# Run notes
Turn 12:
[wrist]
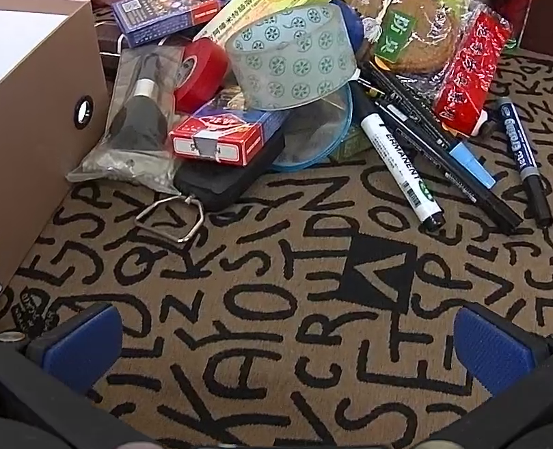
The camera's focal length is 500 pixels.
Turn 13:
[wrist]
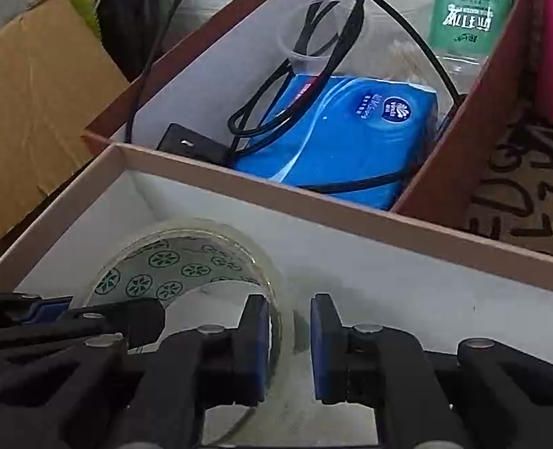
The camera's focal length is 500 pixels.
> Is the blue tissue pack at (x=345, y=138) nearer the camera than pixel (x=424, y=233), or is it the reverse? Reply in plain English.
Pixel (x=424, y=233) is nearer the lens.
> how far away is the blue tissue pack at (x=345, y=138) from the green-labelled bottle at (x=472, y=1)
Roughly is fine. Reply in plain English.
Approximately 13 centimetres.
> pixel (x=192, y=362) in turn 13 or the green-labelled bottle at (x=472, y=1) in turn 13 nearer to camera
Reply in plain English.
Pixel (x=192, y=362) in turn 13, I think.
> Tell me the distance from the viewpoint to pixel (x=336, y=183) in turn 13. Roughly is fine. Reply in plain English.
26 centimetres or so.
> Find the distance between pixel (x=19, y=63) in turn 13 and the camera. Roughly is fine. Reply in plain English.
Close to 44 centimetres.
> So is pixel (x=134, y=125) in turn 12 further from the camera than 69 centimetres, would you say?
no
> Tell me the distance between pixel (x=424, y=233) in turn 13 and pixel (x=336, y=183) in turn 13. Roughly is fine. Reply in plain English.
Best guess: 11 centimetres.
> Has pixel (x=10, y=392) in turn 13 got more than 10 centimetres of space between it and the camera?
no
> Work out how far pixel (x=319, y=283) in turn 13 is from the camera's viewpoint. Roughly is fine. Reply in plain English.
It's about 21 centimetres away.
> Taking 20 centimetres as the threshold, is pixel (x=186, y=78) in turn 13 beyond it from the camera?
yes
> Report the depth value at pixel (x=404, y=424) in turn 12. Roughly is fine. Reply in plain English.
Estimated at 26 centimetres.
